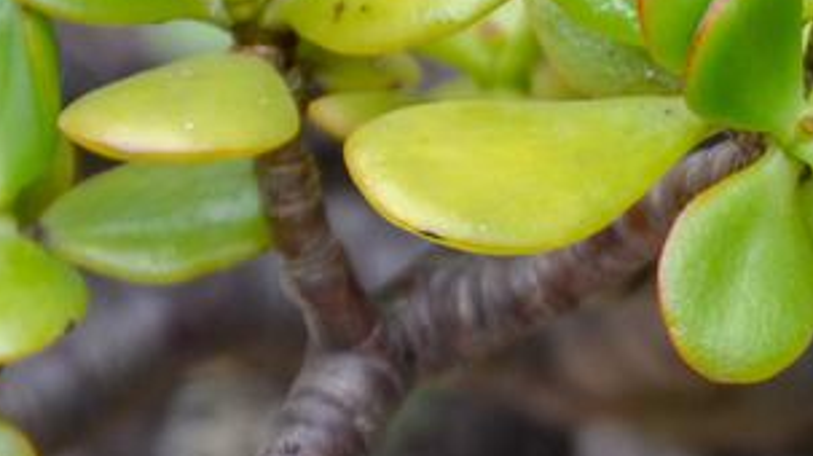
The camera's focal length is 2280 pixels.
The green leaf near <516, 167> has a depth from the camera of 25.6 cm.
